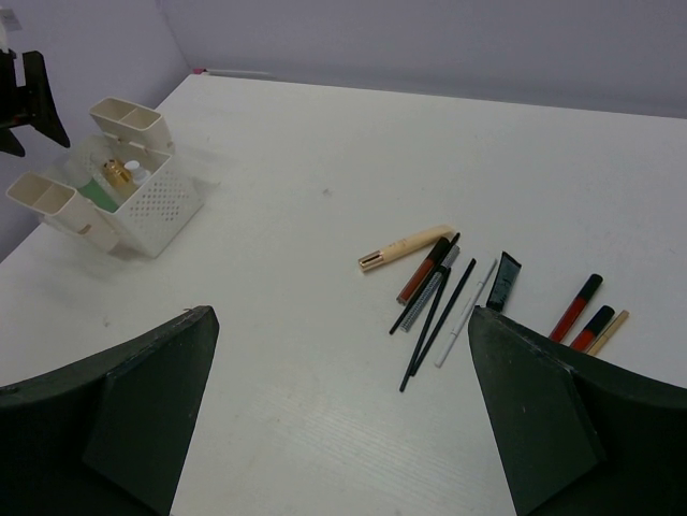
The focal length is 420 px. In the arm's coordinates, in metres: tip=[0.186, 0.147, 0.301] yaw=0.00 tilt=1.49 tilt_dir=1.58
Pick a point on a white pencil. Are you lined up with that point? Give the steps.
White pencil: at (483, 282)
Spot straight below the gripper: (407, 469)
Gap right in the image ≈ 0.104 m
Gap up in the image ≈ 0.192 m
Image right, in the arm's axes = (cos(yaw), sin(yaw)) = (cos(0.00), sin(0.00)) = (1.000, 0.000)
Image up, in the arm's axes = (-sin(yaw), cos(yaw)) = (0.000, 1.000)
Move = gap right · image right + gap up · image up = 0.104 · (1.000, 0.000) + 0.192 · (0.000, 1.000) = (0.104, 0.192) m
New position = tip + move = (0.186, 0.147) + (0.104, 0.192) = (0.290, 0.339) m
Length of the move = √(0.104² + 0.192²) = 0.218 m
Lined up (within 0.02 m)? 0.218 ≥ 0.02, so no
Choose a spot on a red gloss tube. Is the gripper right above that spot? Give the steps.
Red gloss tube: at (583, 298)
Spot straight below the gripper: (407, 469)
Gap right in the image ≈ 0.200 m
Gap up in the image ≈ 0.156 m
Image right, in the arm's axes = (cos(yaw), sin(yaw)) = (cos(0.00), sin(0.00)) = (1.000, 0.000)
Image up, in the arm's axes = (-sin(yaw), cos(yaw)) = (0.000, 1.000)
Move = gap right · image right + gap up · image up = 0.200 · (1.000, 0.000) + 0.156 · (0.000, 1.000) = (0.200, 0.156) m
New position = tip + move = (0.186, 0.147) + (0.200, 0.156) = (0.386, 0.303) m
Length of the move = √(0.200² + 0.156²) = 0.254 m
Lined up (within 0.02 m)? 0.254 ≥ 0.02, so no
